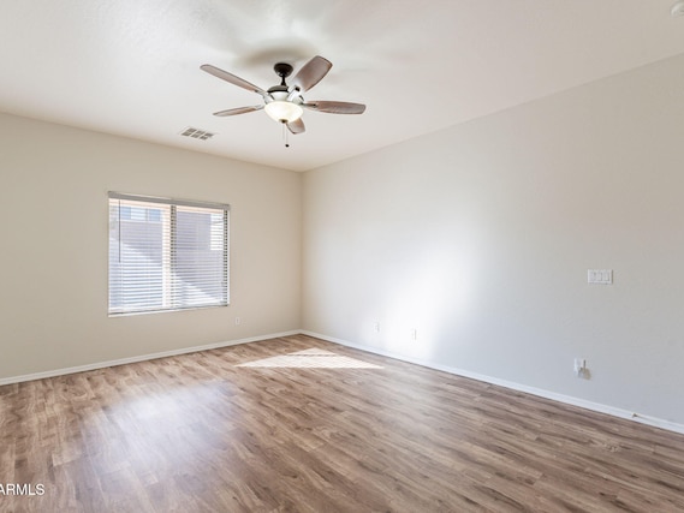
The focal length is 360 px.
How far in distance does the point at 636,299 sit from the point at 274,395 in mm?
3166

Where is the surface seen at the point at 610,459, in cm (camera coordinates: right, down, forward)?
(172, 130, 229)

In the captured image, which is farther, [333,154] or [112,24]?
[333,154]

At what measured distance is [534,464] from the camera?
2.23m

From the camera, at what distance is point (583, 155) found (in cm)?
310

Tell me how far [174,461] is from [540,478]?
222 cm

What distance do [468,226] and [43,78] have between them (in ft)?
13.5

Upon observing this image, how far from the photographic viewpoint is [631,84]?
9.35 feet

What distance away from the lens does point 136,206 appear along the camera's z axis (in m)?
4.54

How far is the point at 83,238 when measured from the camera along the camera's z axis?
13.5 feet

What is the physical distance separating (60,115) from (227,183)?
2019 millimetres

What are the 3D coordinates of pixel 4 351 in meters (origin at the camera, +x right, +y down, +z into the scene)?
(-3.45, 0.97, 3.67)

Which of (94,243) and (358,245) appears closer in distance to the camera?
(94,243)

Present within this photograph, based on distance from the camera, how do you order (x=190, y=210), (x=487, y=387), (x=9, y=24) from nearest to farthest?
(x=9, y=24)
(x=487, y=387)
(x=190, y=210)

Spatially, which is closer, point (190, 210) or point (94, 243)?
point (94, 243)

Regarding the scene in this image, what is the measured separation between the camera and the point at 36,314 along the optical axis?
383cm

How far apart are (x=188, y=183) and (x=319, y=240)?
2.12 m

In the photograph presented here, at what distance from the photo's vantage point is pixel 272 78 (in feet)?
9.97

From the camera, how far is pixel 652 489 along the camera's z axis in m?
2.00

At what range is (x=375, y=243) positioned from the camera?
4.94 m

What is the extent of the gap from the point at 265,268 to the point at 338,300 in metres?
1.29

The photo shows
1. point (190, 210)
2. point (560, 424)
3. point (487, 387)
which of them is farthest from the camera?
point (190, 210)

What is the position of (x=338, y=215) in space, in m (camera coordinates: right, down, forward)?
(-0.06, -0.63, 5.52)
